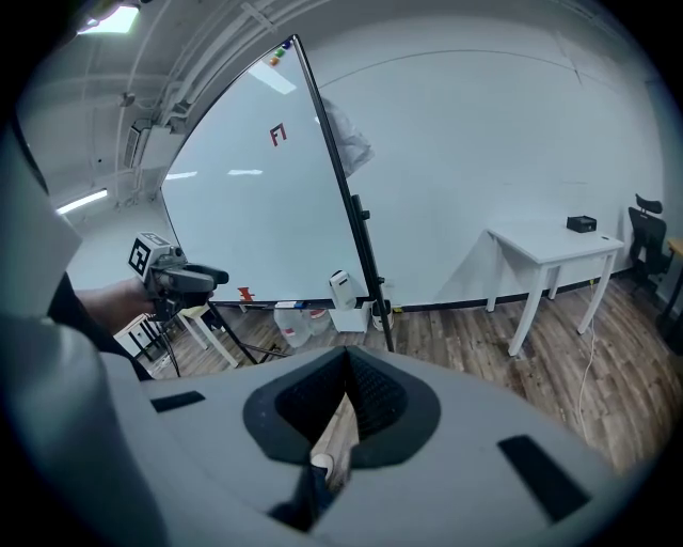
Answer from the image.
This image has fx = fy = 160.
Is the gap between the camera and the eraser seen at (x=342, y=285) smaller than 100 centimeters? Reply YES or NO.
YES
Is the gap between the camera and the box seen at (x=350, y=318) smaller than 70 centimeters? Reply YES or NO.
NO
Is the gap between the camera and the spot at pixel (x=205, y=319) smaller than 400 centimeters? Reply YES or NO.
YES
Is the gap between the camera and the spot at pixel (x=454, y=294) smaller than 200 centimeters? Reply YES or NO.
YES
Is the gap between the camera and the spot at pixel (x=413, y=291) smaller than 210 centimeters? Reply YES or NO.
YES
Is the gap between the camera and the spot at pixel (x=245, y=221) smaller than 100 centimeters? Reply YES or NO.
YES
